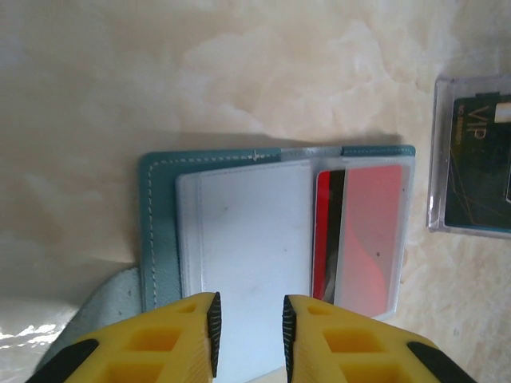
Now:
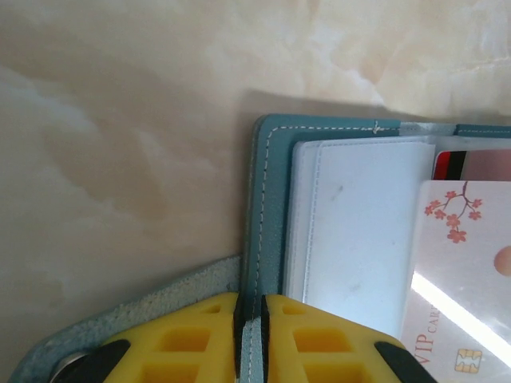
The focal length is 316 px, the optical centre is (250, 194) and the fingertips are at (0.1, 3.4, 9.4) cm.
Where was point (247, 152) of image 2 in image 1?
[132, 182]
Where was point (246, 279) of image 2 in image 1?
[144, 288]
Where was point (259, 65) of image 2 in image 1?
[133, 112]
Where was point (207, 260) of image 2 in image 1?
[107, 272]
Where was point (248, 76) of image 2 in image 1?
[124, 123]
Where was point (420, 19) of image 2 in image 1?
[288, 55]
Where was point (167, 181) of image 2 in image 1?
[60, 212]
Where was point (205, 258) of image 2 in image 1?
[104, 271]
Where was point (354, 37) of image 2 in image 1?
[222, 78]
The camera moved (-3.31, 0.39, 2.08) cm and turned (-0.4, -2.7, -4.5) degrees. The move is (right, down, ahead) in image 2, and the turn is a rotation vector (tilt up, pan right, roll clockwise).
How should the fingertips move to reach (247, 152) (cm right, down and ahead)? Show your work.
Match in image 1: (132, 182)
Lens distortion: small
With the camera's turn undone = (132, 182) rotated by (0.4, 2.7, 4.5) degrees = (150, 172)
Parallax in x = 150 - 247 = -97 px
Pixels from centre = 150 - 250 = -100 px
Depth = (focal length × move right - pixels from centre × move ahead) / parallax = (316 × (-3.31) - (-100) × 2.08) / (-97) = (-1045.96 - (-208)) / (-97) = -837.96 / (-97) = 8.6 cm
Right of the camera = (x - centre x) × depth / focal length = (247 - 250) × 8.6 / 316 = -0.1 cm
Down from the camera = (y - centre y) × depth / focal length = (152 - 194) × 8.6 / 316 = -1.1 cm
From the fingertips = (right, down, depth) - fingertips = (-0.1, -1.1, 8.6) - (0.1, 3.4, 9.4) = (-0.2, -4.5, -0.8) cm
Would closing now pinch that exact spot? no
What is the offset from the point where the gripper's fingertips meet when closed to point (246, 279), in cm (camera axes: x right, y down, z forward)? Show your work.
Match in image 1: (144, 288)
Lens distortion: small
With the camera's turn undone = (144, 288) rotated by (0.4, 2.7, 4.5) degrees = (154, 276)
Parallax in x = 154 - 246 = -92 px
Pixels from centre = 154 - 250 = -96 px
Depth = (focal length × move right - pixels from centre × move ahead) / parallax = (316 × (-3.31) - (-96) × 2.08) / (-92) = (-1045.96 - (-199.68)) / (-92) = -846.28 / (-92) = 9.2 cm
Right of the camera = (x - centre x) × depth / focal length = (246 - 250) × 9.2 / 316 = -0.1 cm
Down from the camera = (y - centre y) × depth / focal length = (279 - 194) × 9.2 / 316 = 2.5 cm
From the fingertips = (right, down, depth) - fingertips = (-0.1, 2.5, 9.2) - (0.1, 3.4, 9.4) = (-0.2, -0.9, -0.2) cm
Would closing now pinch that exact spot? yes
